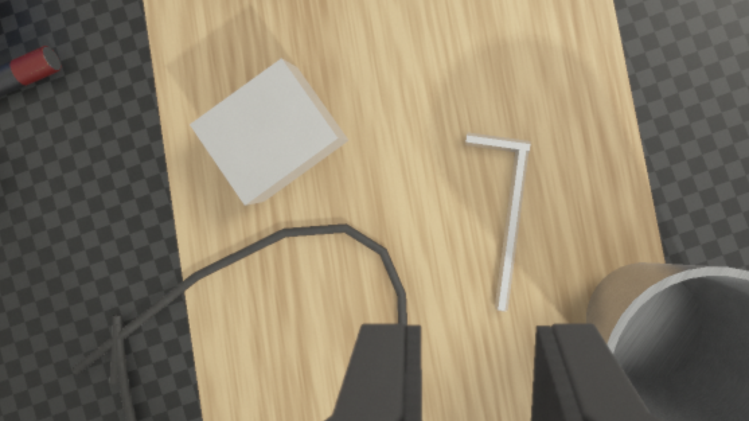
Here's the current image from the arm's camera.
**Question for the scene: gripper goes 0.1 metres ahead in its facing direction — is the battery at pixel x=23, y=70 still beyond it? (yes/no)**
Yes.

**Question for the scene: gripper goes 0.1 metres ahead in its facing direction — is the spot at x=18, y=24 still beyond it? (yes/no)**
Yes.

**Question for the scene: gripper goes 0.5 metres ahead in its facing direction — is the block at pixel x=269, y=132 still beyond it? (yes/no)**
No.

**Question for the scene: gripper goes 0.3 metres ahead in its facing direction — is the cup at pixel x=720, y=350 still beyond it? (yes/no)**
No.

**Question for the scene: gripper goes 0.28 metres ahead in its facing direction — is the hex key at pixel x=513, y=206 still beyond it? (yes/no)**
No.

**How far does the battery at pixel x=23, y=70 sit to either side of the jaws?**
Left by 206 millimetres.

